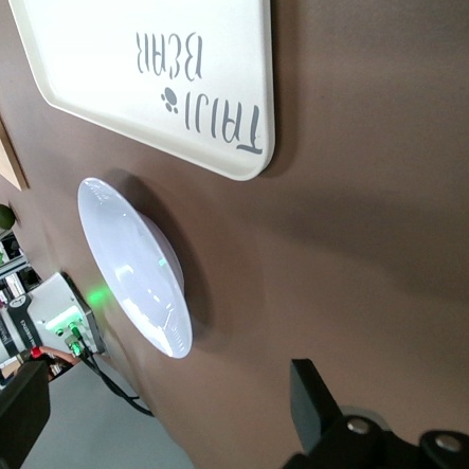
**Question:** How far is it, along the gripper's heading, from the fingertips to the plate @ (136,268) (meters)?
**Answer:** 0.338

**Question:** For alignment with the plate @ (136,268), is a left correction of the hand required? (Y/N)
**Answer:** Y

